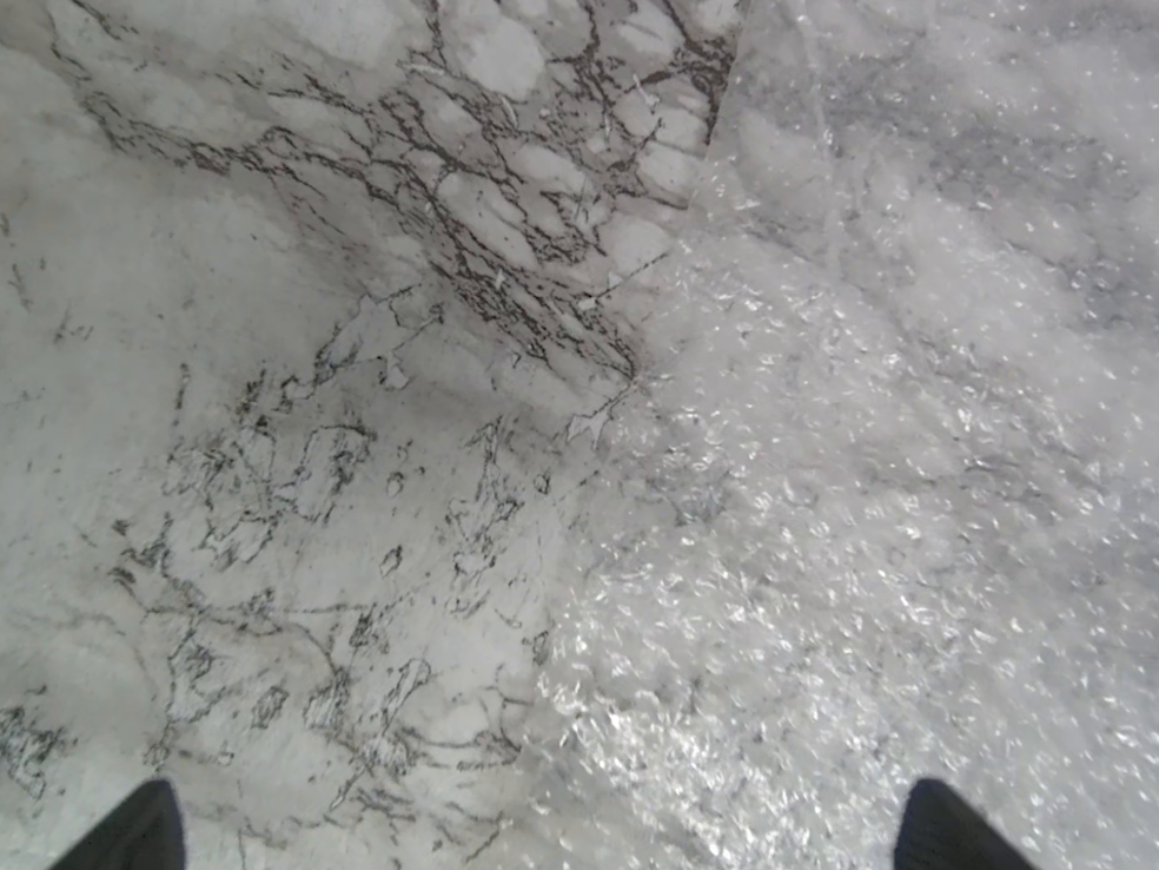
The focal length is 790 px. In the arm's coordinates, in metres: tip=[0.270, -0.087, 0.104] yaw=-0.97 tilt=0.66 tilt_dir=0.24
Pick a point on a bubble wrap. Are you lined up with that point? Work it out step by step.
Bubble wrap: pixel (1020, 384)
Going straight down, the gripper lands at: (414, 661)
Gap right in the picture: about 0.181 m
Gap up in the picture: about 0.065 m
Picture right, in the arm's axes = (cos(yaw), sin(yaw)) = (cos(-0.97), sin(-0.97)) = (0.565, -0.825)
Picture up, in the arm's axes = (-sin(yaw), cos(yaw)) = (0.825, 0.565)
Move = gap right * picture right + gap up * picture up = 0.181 * (0.565, -0.825) + 0.065 * (0.825, 0.565) = (0.156, -0.113) m
Goal = tip + move = (0.270, -0.087) + (0.156, -0.113) = (0.426, -0.200) m
Distance to move = sqrt(0.156^2 + (-0.113)^2) = 0.193 m
Lined up (within 0.02 m)? 0.193 >= 0.02, so no
